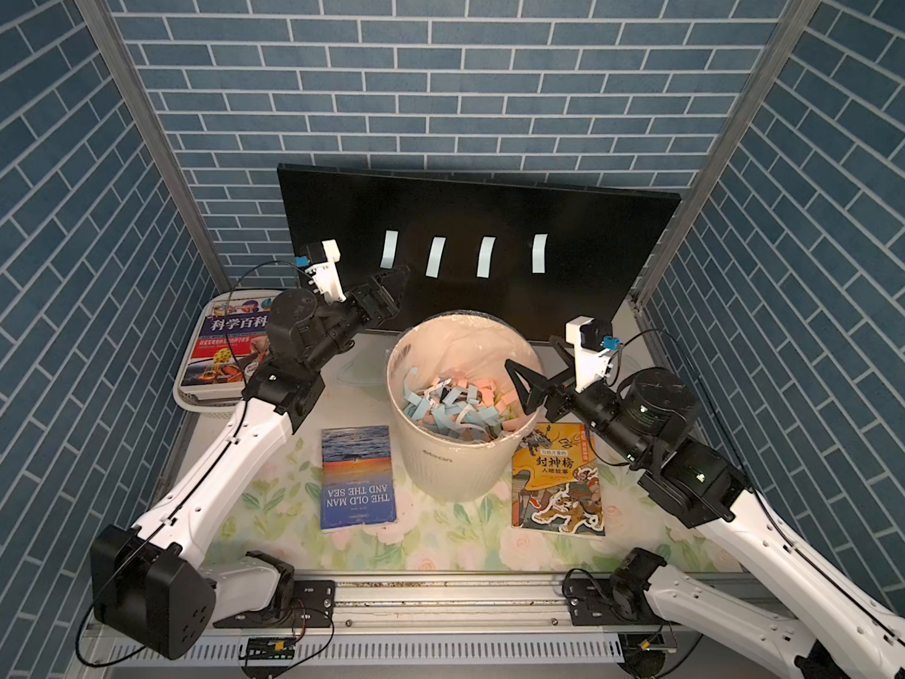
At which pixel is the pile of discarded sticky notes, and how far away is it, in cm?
(457, 407), 85.7 cm
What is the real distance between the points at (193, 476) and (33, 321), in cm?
40.2
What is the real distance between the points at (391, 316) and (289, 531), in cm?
51.2
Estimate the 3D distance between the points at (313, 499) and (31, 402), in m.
0.485
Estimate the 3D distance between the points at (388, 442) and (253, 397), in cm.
46.4
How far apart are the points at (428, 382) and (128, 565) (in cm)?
57.2
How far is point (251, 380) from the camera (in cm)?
54.4
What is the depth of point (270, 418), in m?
0.505
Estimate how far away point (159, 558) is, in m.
0.388
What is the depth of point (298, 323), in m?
0.509
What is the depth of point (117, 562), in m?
0.388
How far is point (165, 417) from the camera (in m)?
0.948
